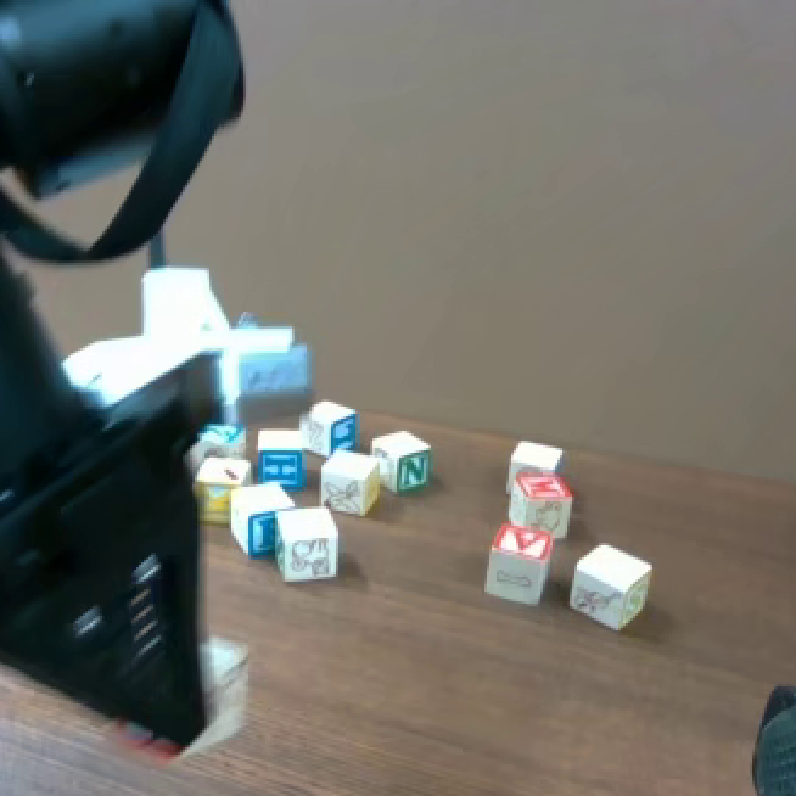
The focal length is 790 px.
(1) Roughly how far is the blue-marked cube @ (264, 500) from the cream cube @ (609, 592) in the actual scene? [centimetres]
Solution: 20.0cm
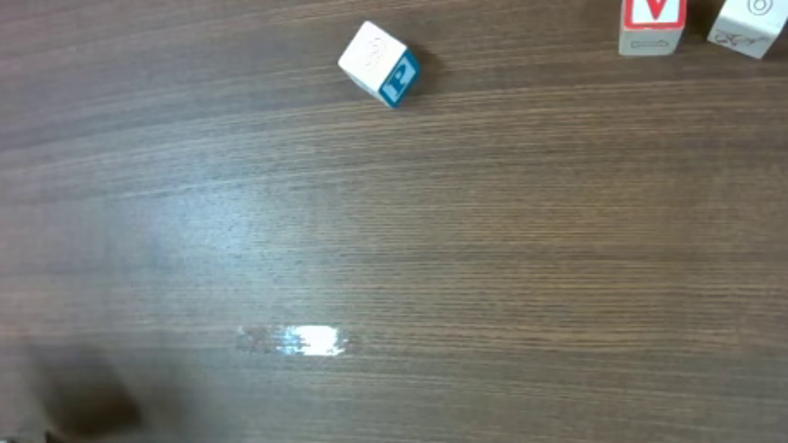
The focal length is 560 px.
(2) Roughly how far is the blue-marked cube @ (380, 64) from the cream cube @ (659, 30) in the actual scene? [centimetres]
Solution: 15.0cm
